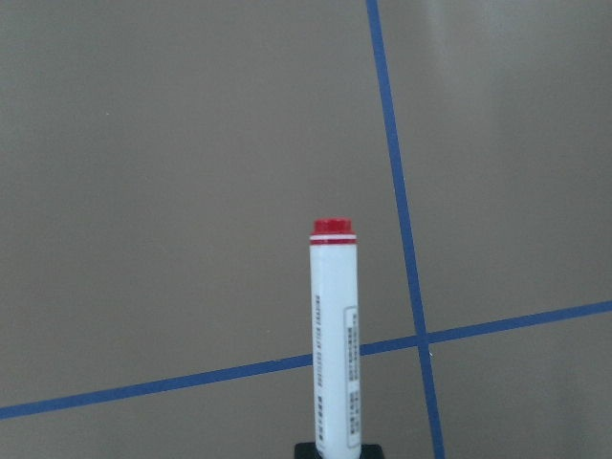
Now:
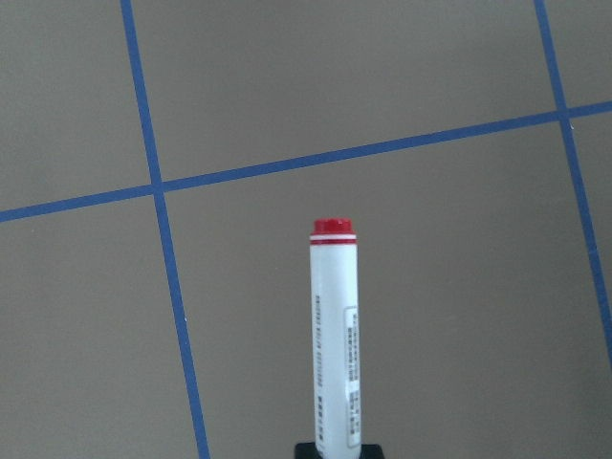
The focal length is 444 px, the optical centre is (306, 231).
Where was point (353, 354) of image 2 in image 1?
moved
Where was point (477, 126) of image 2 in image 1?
hidden
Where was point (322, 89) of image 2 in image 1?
[162, 307]
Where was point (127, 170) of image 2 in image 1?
out of view
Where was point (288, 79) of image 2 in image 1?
[123, 296]
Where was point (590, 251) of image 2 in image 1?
out of view
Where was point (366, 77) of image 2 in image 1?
[211, 295]
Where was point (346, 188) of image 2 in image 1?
[185, 417]
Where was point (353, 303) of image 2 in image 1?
moved
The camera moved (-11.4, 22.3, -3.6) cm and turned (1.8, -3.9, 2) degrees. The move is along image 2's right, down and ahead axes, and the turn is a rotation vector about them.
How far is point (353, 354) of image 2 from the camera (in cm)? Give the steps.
Match in image 1: it moved, so can't triangulate
Estimated depth ≈ 14.0 cm
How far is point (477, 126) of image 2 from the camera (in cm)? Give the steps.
Match in image 1: hidden, so can't triangulate
Estimated depth ≈ 43.5 cm
